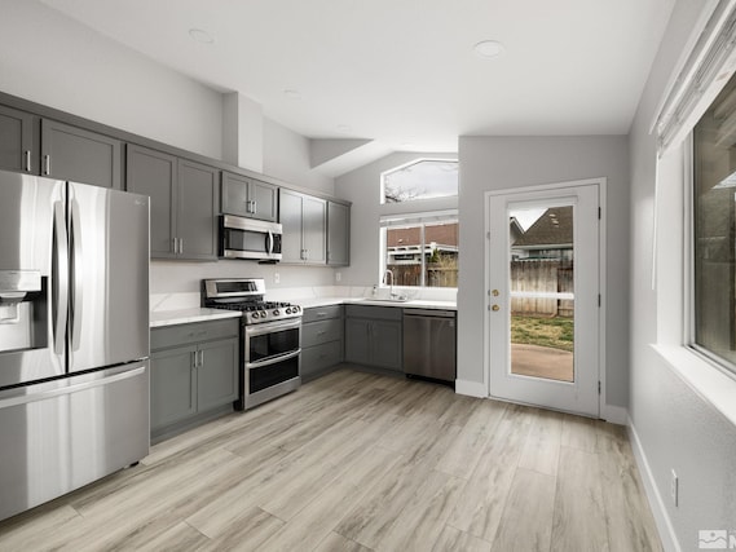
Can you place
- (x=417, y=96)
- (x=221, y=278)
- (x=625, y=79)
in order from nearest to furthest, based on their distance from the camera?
(x=625, y=79), (x=417, y=96), (x=221, y=278)

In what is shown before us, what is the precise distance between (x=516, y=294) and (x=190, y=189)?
311 cm

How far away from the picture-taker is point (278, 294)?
182 inches

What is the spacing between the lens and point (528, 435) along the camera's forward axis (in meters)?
2.95

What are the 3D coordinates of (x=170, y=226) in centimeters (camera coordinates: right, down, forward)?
(-163, -41, 308)

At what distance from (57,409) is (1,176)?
1216mm

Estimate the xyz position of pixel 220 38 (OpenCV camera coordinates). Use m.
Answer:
(-1.07, -1.73, 2.71)

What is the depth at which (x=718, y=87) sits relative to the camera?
1.25m

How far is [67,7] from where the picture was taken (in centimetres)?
257

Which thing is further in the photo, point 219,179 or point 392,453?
point 219,179

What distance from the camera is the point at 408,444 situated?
279 centimetres

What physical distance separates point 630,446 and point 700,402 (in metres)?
1.71

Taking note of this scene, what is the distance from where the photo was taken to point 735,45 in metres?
1.08

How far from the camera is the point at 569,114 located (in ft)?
9.75

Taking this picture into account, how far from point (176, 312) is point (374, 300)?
8.11ft

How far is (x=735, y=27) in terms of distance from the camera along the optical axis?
1054mm

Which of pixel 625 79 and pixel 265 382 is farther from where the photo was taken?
pixel 265 382

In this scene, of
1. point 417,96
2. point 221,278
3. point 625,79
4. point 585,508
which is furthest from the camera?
point 221,278

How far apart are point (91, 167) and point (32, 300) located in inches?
42.3

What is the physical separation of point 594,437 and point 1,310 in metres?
3.86

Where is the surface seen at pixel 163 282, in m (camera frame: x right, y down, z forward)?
(-1.82, 0.06, 3.32)

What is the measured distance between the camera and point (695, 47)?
1.30m

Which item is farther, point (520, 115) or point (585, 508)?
point (520, 115)
